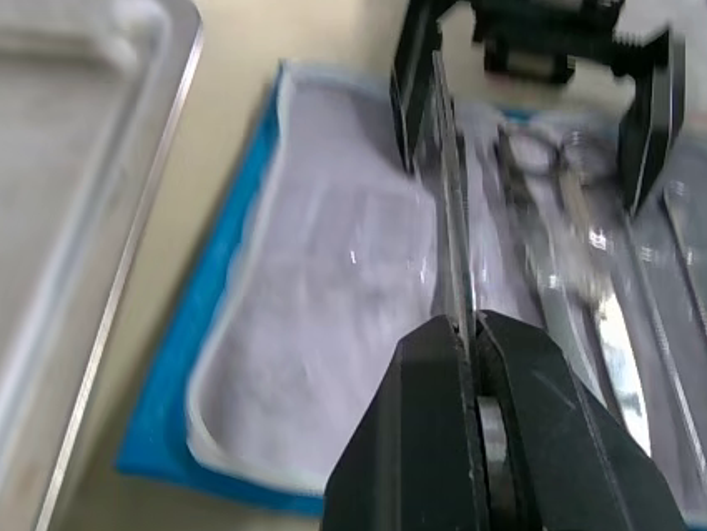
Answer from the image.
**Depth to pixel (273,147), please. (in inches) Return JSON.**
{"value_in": 8.7}

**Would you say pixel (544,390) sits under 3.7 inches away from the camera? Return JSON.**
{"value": true}

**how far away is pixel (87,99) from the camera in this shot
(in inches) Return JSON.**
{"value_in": 9.5}

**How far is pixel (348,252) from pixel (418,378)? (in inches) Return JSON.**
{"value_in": 4.9}

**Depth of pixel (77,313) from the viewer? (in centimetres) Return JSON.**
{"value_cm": 14.7}

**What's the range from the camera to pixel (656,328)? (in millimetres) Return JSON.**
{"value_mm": 187}

